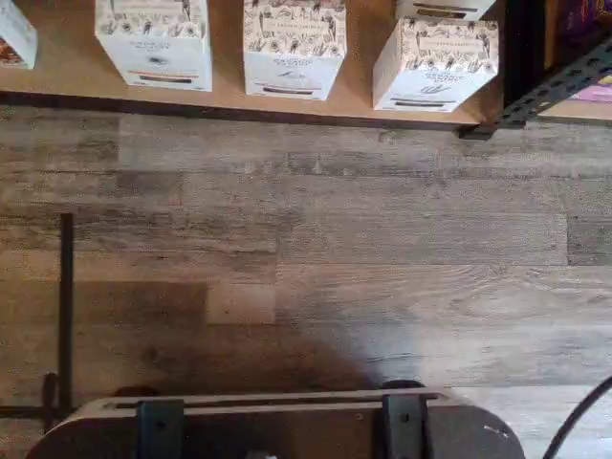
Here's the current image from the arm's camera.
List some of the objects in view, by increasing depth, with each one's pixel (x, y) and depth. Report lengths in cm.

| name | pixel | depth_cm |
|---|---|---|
| white floral box | [294, 49] | 67.7 |
| white floral box | [154, 43] | 67.9 |
| white floral box | [434, 65] | 68.9 |
| black metal shelf rack | [530, 90] | 76.5 |

